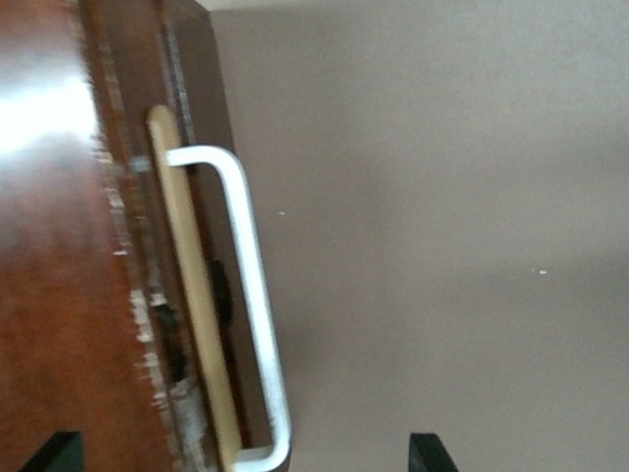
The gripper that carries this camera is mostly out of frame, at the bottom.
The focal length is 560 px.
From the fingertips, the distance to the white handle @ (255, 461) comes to 4.6 inches.
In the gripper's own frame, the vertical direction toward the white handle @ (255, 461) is down.
